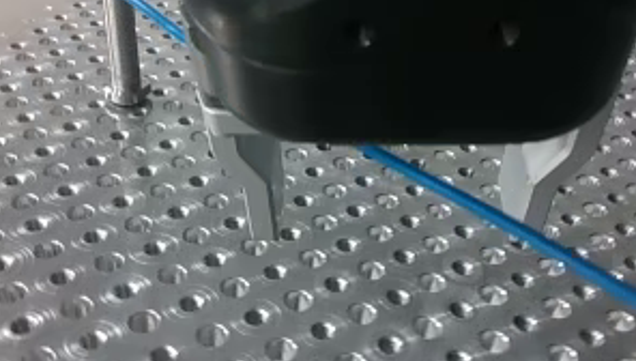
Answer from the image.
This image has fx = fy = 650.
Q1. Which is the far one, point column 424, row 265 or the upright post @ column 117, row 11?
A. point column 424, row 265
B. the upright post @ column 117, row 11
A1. B

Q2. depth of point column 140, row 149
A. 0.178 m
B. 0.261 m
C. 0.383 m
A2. B

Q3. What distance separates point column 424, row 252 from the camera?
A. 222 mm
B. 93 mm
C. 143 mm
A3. A

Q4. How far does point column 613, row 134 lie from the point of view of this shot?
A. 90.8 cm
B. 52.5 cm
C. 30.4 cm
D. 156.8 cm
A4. C

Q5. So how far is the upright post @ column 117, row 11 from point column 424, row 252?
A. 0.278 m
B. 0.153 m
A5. B

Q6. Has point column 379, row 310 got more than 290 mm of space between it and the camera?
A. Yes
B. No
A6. B

